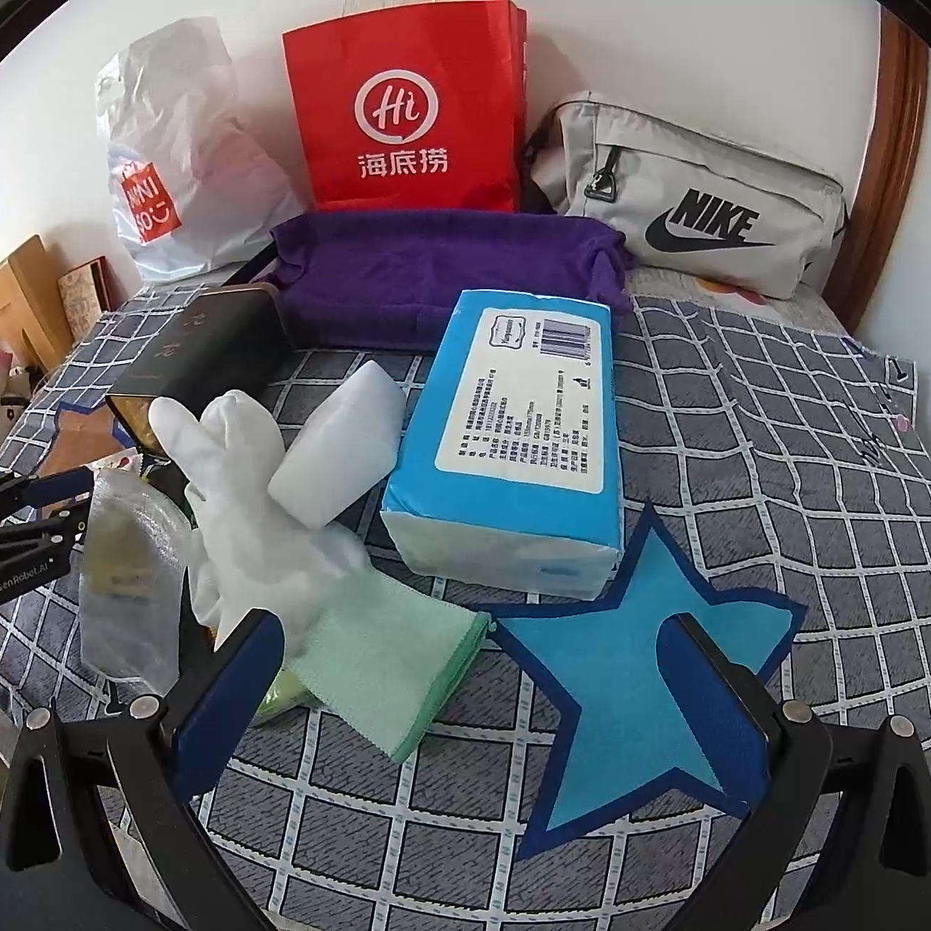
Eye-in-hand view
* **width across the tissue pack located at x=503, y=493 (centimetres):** 8.5
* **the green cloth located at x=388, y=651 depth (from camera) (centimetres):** 15.7
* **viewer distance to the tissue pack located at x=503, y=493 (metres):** 0.159
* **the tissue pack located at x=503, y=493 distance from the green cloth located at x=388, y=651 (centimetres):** 7.4
